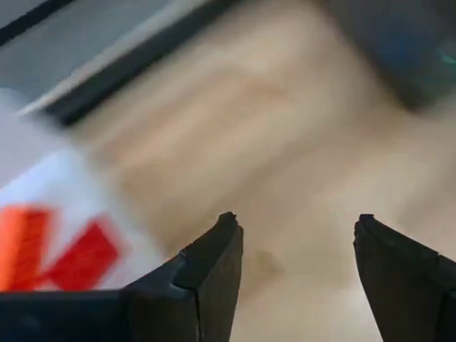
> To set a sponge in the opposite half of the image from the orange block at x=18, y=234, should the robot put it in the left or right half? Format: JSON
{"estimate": "right"}
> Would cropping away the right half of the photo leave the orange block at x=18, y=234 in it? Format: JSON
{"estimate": "yes"}
